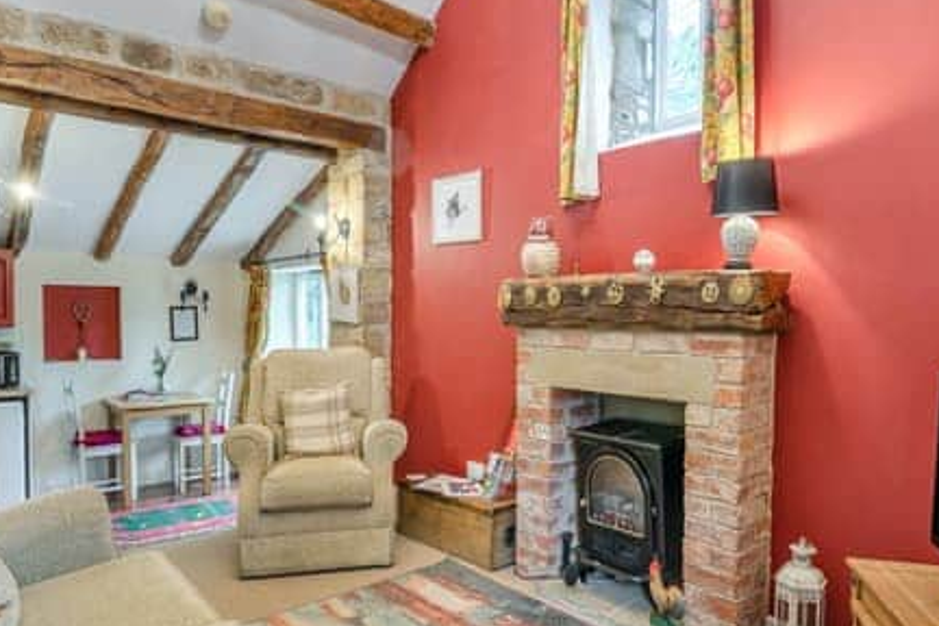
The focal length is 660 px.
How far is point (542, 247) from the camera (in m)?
3.115
